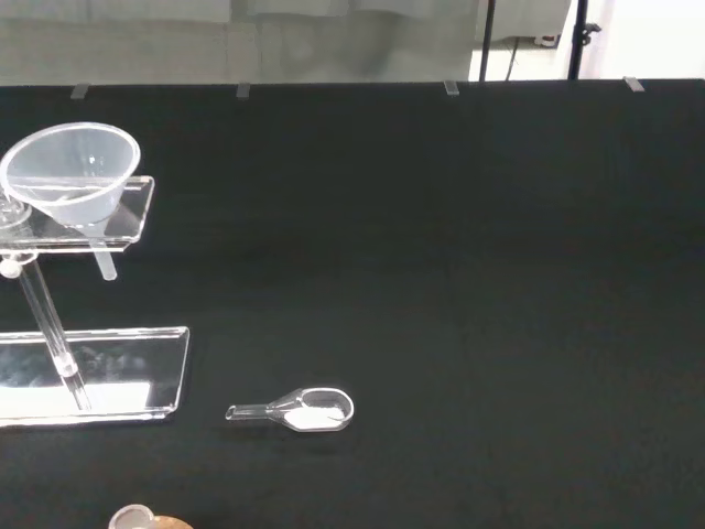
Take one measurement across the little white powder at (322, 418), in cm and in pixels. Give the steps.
Physical span: about 4.9 cm
Opposite edges: (284, 418), (343, 418)
Span in pixels = 343 - 284 = 59 px
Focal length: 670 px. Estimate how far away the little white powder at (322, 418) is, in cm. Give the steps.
Depth = focal length * physical span / span in pixels = 670 * 4.9 / 59 = 55.6 cm
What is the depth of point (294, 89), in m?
0.996
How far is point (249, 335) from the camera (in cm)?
63.9
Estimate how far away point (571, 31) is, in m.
1.395
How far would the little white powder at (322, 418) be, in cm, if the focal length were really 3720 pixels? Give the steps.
Depth = focal length * physical span / span in pixels = 3720 * 4.9 / 59 = 308.9 cm
